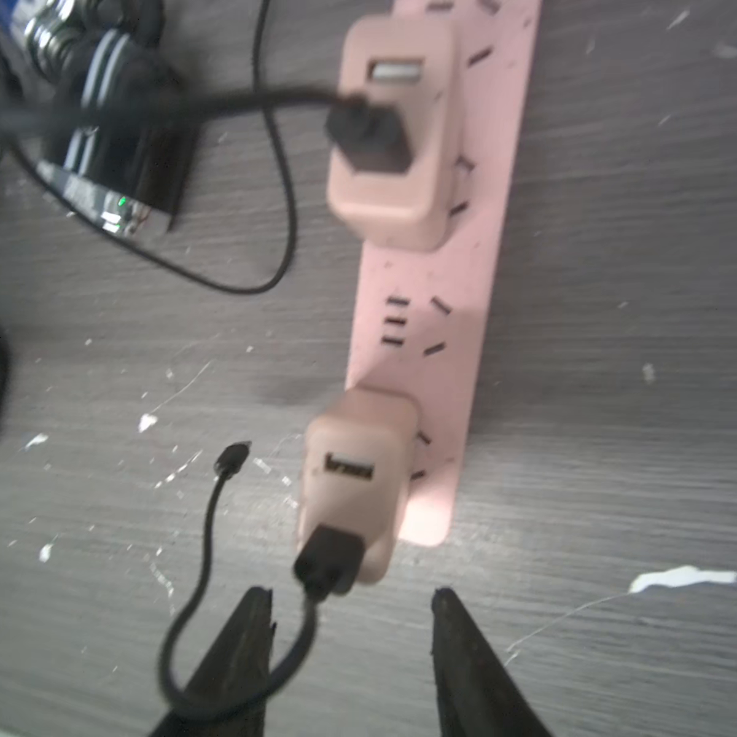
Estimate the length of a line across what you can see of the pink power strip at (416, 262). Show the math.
Actual size ≈ 4.3 cm
Endpoints: (362, 254), (494, 274)
Apparent size = sqrt((494 - 362)^2 + (274 - 254)^2) = 134 px
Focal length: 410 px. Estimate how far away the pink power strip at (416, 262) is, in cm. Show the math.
Distance from the camera = focal length * actual size / apparent size = 410 * 4.3 / 134 = 13.2 cm
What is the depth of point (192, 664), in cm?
21.7
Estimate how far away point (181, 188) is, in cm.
18.4
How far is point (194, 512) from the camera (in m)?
0.21
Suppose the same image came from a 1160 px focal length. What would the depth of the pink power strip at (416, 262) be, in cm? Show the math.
Distance from the camera = focal length * actual size / apparent size = 1160 * 4.3 / 134 = 37.2 cm
